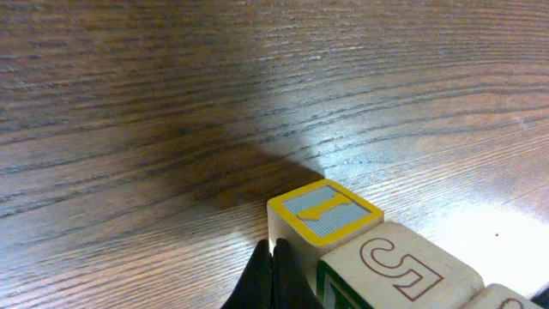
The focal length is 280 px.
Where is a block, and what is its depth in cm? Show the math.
Position in the image: (388, 270)
Edge pixels: (318, 265), (466, 265)
Size in the image = 466 - 318 = 148 px
Real size ≈ 4.1 cm
Distance from the camera = focal length · real size / size in the image = 280 · 4.1 / 148 = 7.8 cm
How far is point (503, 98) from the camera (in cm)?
16.2
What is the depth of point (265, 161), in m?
0.099
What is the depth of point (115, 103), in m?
0.071
